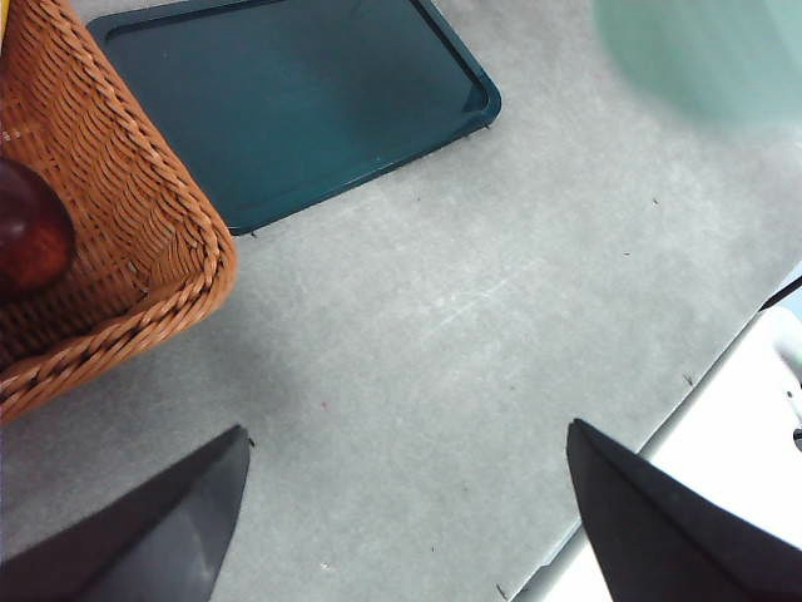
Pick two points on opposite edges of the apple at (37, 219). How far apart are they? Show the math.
Actual size ≈ 5.6 cm
Opposite edges: (37, 173), (37, 291)
Size in pixels = 291 - 173 = 118 px
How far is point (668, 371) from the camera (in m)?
0.426
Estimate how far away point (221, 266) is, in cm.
26.1
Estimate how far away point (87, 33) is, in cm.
28.1
